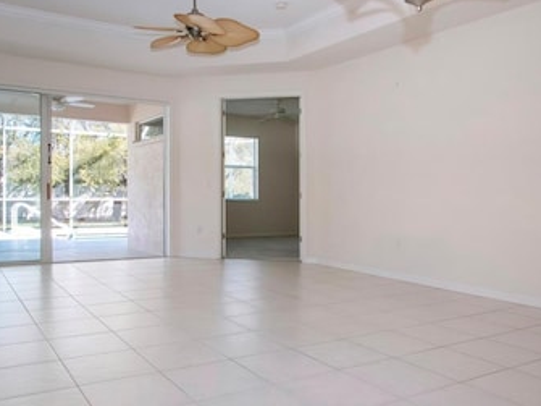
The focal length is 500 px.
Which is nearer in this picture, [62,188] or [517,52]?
[517,52]

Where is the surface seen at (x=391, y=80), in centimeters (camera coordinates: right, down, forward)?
(140, -144, 607)

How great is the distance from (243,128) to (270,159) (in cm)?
92

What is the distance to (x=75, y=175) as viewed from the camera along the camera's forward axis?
9082mm

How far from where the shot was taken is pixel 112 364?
2752mm

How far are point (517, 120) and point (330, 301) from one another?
237 cm

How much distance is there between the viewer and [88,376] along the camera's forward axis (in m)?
2.57

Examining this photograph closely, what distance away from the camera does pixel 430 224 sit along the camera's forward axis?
5606 mm

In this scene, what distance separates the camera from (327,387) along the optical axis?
2555 mm

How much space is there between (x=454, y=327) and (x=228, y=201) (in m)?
7.17

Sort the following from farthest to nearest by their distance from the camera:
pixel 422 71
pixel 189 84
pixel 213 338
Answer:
pixel 189 84 > pixel 422 71 > pixel 213 338

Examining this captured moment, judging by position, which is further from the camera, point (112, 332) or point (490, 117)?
point (490, 117)

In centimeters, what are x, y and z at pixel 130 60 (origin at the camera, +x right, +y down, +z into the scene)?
(-188, -188, 653)

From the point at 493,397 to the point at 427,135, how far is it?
3.58 metres

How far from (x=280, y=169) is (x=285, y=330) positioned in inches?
305

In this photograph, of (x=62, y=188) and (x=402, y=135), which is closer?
(x=402, y=135)

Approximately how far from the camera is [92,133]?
9.29 metres

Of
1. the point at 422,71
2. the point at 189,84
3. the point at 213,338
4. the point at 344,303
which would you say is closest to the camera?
the point at 213,338

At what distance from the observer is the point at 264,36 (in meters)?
6.61

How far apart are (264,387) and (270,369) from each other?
25 cm

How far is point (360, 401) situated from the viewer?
2.40m

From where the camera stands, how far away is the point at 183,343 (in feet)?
10.5

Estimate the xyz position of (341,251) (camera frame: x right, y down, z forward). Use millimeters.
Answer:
(920, 647, 6784)
